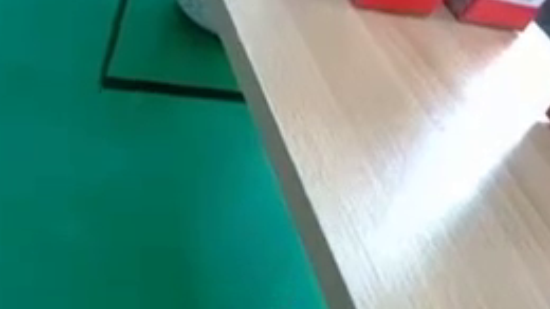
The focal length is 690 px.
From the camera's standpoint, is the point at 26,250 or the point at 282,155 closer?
the point at 282,155

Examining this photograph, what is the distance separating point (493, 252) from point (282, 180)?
0.236 feet

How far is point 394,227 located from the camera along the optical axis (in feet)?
0.718

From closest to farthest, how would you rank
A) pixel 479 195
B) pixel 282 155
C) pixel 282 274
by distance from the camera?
pixel 282 155
pixel 479 195
pixel 282 274

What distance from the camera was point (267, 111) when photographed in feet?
0.793

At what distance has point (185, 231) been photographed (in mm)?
387

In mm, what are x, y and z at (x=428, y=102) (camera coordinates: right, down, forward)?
(60, -20, 288)

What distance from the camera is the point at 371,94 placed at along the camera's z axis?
0.274 m

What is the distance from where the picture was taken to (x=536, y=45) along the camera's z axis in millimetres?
374

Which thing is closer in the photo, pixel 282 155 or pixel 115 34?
pixel 282 155

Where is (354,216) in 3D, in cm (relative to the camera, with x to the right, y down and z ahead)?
(2.4, 1.9, 21.4)

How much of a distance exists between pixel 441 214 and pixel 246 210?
0.662 ft

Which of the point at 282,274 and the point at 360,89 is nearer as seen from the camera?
the point at 360,89

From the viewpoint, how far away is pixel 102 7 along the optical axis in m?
0.524

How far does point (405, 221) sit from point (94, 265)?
0.182m

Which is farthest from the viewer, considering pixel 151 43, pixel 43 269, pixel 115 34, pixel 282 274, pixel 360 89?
pixel 151 43

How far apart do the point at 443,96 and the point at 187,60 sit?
25.8 centimetres

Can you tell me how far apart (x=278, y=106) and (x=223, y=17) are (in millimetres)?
59

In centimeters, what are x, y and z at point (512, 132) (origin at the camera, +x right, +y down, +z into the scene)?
(9.6, -0.8, 29.7)

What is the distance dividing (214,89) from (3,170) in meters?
0.176

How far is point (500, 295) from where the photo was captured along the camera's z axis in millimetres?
214

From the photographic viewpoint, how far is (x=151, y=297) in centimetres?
34.3

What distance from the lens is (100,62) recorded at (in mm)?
473
